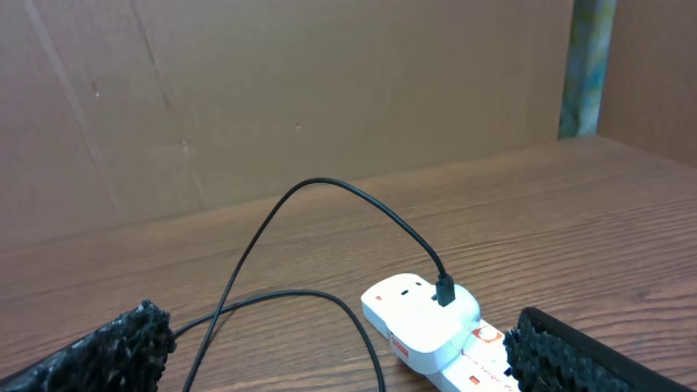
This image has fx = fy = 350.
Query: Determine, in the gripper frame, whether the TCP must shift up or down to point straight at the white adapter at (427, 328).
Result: down
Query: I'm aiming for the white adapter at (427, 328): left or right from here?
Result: right
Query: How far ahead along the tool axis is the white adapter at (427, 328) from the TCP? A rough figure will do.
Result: 5 inches
